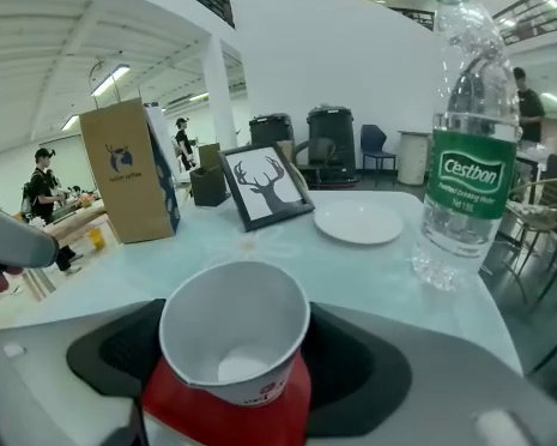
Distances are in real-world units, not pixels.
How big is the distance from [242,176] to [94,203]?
1932 millimetres

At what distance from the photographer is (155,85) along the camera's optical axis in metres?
2.789

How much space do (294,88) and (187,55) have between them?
188.6 cm

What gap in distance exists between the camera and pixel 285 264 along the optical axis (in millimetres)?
247

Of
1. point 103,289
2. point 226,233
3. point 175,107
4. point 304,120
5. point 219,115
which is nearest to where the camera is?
point 103,289

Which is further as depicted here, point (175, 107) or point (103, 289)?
point (175, 107)

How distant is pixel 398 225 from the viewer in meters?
0.289

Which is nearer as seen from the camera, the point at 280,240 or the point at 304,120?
the point at 280,240

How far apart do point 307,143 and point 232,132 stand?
1052mm

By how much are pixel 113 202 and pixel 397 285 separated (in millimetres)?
460

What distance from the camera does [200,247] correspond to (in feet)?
0.953

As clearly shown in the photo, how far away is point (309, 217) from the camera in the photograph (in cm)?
35.7

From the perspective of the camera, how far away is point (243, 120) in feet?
11.956

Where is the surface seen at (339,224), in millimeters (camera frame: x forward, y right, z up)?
(316, 106, -3)

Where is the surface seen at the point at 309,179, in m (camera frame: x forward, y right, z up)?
(2.188, 0.384, 0.523)

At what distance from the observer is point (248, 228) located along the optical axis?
0.322 metres

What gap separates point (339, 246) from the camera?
27.2 centimetres

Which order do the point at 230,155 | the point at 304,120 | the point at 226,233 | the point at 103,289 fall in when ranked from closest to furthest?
1. the point at 103,289
2. the point at 226,233
3. the point at 230,155
4. the point at 304,120

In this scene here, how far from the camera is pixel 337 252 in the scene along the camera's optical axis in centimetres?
26.1

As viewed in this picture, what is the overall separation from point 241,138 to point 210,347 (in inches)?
158.57

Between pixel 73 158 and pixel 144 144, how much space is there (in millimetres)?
5489

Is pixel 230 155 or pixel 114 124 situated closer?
pixel 114 124

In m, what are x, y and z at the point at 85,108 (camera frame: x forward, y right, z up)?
(2.258, -4.350, 2.756)
